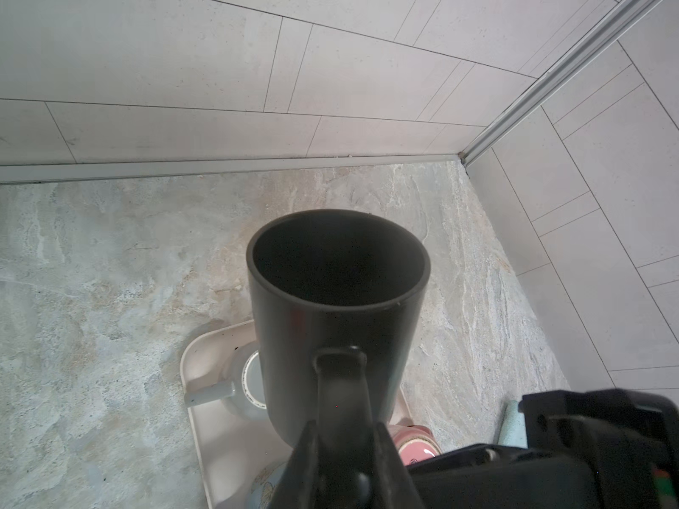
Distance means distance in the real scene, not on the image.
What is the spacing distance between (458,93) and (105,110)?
560 millimetres

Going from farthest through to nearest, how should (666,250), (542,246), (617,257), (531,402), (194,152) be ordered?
1. (542,246)
2. (617,257)
3. (666,250)
4. (194,152)
5. (531,402)

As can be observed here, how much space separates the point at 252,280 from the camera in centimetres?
10.9

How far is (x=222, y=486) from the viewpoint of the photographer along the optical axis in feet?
0.966

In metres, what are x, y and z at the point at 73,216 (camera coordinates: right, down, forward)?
(-0.314, -0.041, 0.338)

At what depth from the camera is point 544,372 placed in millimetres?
573

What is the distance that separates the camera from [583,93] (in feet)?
1.866

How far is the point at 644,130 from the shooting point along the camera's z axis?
20.02 inches

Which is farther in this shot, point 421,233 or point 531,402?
point 421,233

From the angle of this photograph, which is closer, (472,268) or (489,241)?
(472,268)

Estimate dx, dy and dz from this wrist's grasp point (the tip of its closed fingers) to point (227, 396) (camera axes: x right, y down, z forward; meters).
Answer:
(-0.103, 0.067, 0.166)

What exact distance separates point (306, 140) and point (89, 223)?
0.332 metres

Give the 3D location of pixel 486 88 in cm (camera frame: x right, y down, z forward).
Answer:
(28.7, -30.1, 57.2)

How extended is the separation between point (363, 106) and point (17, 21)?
15.60 inches

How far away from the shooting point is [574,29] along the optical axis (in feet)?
1.689

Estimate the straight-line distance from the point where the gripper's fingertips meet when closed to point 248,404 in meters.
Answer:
0.191

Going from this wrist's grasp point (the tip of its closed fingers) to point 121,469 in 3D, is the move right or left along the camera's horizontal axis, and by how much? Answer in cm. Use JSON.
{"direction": "left", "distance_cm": 21.5}

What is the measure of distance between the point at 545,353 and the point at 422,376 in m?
0.338

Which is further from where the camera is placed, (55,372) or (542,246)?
(542,246)

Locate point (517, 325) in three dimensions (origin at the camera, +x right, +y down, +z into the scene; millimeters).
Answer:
(375, 141, 590)

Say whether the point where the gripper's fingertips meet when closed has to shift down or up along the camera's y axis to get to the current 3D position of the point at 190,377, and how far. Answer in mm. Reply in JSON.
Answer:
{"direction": "down", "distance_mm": 77}

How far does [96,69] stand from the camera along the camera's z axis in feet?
0.987

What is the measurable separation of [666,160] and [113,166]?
865 mm

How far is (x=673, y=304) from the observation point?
1.650ft

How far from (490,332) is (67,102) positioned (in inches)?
27.68

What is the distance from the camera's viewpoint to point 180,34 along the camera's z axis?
0.304 metres

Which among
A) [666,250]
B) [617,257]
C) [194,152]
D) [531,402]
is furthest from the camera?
[617,257]
